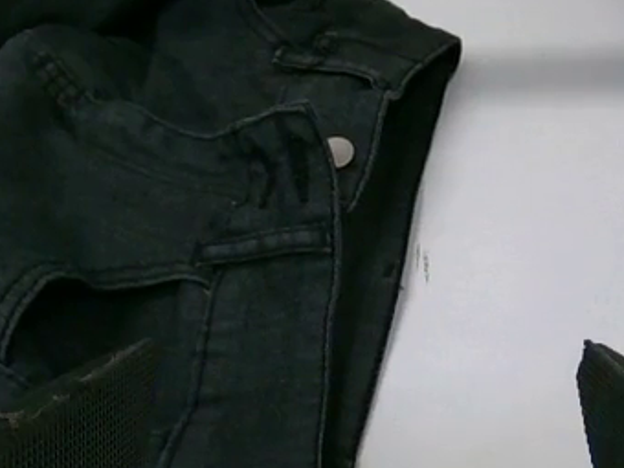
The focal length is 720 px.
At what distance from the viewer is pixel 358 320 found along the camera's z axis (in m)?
0.300

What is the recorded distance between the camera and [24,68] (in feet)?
1.192

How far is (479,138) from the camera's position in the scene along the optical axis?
0.377 metres

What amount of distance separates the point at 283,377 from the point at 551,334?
11.4 centimetres

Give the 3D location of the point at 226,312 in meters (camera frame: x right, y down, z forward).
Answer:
(-0.034, 0.033, 0.294)

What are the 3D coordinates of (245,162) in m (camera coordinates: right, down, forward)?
(-0.030, -0.031, 0.331)

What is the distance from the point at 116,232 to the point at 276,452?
12.4 cm

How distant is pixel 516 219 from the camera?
338mm

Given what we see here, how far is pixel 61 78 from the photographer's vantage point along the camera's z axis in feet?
1.235

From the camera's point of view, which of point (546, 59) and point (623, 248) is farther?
point (546, 59)

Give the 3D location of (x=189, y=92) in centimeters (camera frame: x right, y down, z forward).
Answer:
(-6.1, -6.9, 37.0)

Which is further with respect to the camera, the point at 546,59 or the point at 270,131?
the point at 546,59

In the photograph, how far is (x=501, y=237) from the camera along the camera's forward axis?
1.089 ft

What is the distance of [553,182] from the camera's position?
35.1 cm

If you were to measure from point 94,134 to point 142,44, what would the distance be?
87 millimetres

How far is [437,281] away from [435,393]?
5.6cm

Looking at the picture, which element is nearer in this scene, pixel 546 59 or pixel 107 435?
pixel 107 435

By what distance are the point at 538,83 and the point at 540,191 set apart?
86 mm

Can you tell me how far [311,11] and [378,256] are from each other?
14.4 centimetres

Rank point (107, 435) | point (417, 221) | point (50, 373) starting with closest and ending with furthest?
1. point (107, 435)
2. point (50, 373)
3. point (417, 221)

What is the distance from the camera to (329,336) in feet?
0.914

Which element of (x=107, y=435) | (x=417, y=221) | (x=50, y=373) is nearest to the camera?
(x=107, y=435)

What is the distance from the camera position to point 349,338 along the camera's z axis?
29.4 cm
